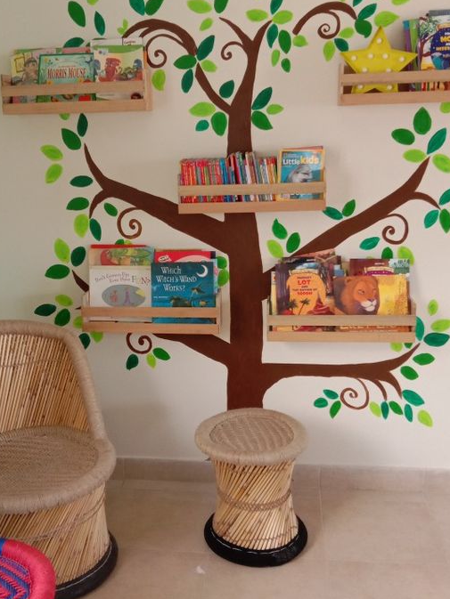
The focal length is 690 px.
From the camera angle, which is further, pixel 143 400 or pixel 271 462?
pixel 143 400

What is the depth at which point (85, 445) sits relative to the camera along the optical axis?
2358mm

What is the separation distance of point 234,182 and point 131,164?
0.43 m

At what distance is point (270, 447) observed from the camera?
7.75ft

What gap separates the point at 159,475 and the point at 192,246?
39.1 inches

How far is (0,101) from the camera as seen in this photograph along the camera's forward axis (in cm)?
259

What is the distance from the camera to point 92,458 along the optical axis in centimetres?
226

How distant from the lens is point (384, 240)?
8.55 feet

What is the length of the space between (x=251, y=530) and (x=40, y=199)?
1475 mm

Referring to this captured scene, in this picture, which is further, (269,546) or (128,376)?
(128,376)

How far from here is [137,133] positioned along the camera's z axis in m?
2.59

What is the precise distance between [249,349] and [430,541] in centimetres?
95

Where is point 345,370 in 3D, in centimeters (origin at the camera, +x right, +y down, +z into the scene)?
(47, 28, 274)

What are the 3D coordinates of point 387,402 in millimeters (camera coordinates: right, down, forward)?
(639, 407, 2769)

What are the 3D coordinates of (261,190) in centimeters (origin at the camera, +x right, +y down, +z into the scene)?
(13, -39, 244)

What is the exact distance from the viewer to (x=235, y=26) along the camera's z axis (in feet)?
8.10

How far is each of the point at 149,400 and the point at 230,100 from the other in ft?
4.10

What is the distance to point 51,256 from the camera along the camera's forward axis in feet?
8.98

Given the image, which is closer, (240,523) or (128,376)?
(240,523)

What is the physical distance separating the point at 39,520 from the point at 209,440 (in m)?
0.63

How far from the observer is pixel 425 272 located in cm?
262
